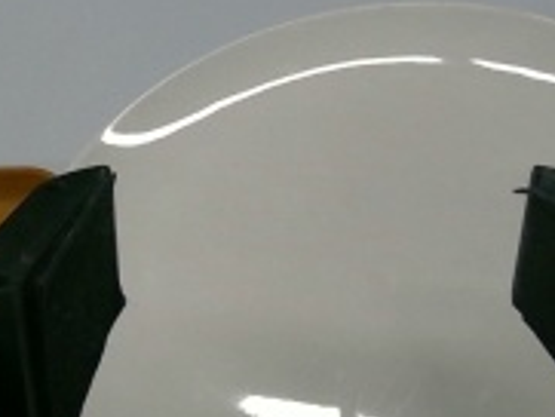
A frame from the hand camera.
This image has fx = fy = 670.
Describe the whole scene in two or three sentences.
A smooth, pale, rounded object, which looks like a plate or shallow dish, fills most of the view, with bright streaks of light reflected on it. Dark gripper fingers show at the left and right edges, with a bit of orange behind the left one. The background at the top is plain grey.
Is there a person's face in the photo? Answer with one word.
No
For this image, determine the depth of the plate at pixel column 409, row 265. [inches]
7.5
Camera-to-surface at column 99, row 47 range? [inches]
13.0
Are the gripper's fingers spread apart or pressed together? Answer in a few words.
Spread apart
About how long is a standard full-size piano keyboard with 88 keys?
A standard 88-key piano keyboard is about 1.2 metres long.
